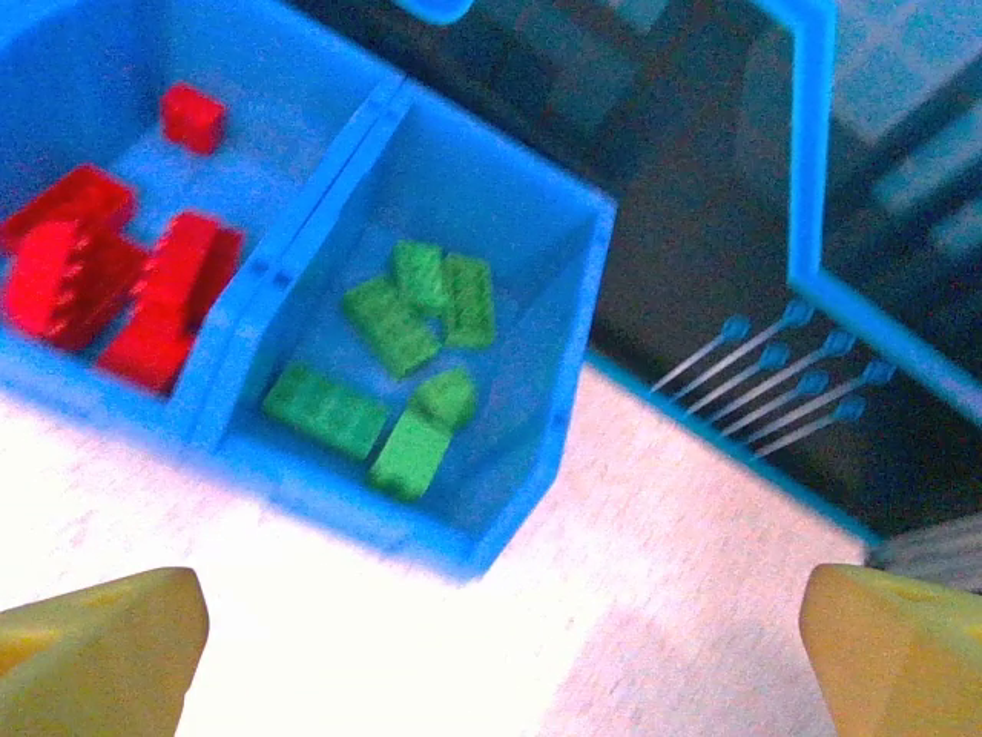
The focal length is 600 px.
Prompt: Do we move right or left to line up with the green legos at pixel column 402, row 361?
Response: left

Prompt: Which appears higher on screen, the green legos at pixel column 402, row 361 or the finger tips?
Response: the green legos at pixel column 402, row 361

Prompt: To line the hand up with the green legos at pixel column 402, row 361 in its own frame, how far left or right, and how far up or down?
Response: left: 5.9 centimeters, down: 8.5 centimeters

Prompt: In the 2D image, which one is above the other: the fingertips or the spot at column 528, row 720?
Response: the fingertips

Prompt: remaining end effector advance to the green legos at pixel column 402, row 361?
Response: 26.8 centimeters

